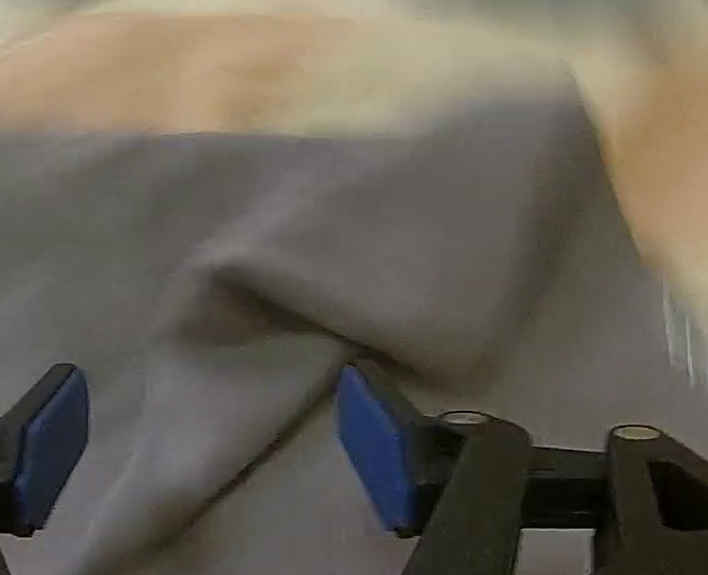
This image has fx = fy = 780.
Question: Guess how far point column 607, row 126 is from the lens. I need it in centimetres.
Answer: Its depth is about 31.0 centimetres.

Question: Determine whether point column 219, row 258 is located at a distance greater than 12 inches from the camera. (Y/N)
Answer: N

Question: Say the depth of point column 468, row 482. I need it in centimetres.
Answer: Maybe 8.6 centimetres.

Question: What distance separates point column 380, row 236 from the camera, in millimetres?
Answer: I'd say 246 millimetres.

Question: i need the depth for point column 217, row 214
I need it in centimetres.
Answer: About 25.4 centimetres.

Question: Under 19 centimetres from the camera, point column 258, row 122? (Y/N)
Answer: N

